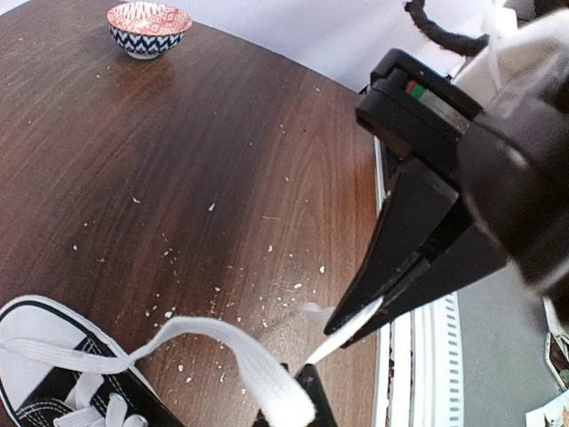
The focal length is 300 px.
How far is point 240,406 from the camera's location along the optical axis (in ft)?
0.608

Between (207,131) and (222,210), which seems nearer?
(222,210)

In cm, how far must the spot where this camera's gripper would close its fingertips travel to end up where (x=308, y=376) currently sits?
1.5

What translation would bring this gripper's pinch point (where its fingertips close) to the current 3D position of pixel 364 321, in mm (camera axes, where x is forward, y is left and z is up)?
(15, -26, 15)

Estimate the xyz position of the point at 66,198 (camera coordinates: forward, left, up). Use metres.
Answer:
(0.203, 0.191, 0.020)

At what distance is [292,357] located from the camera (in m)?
0.222

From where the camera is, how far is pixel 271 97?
394 millimetres

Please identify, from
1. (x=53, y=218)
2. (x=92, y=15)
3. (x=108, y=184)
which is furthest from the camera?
(x=92, y=15)

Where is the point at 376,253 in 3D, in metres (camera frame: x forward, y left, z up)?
(0.098, -0.029, -0.010)

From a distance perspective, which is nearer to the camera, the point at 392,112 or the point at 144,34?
the point at 392,112

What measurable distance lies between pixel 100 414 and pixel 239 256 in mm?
165

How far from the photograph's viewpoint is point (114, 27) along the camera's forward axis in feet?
0.856

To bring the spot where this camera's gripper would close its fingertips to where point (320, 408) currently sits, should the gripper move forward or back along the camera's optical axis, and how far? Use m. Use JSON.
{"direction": "back", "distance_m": 0.027}

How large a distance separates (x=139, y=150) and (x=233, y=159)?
0.321 feet

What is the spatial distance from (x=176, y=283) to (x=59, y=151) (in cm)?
17.3

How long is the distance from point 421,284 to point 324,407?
5.2 cm

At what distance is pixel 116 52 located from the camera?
31.8cm

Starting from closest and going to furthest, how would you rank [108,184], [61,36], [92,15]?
1. [108,184]
2. [61,36]
3. [92,15]

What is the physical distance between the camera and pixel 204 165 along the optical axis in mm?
284

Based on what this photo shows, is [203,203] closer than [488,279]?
Yes

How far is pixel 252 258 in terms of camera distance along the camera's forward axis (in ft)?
0.835

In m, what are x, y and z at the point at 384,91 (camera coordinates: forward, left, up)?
(0.087, -0.030, 0.042)

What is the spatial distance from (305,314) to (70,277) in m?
0.192

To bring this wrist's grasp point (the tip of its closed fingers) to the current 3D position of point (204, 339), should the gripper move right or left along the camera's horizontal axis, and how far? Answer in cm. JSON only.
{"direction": "left", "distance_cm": 6.5}

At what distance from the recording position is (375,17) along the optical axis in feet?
1.465

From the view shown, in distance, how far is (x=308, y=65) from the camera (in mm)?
509

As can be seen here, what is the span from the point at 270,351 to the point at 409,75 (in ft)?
0.679
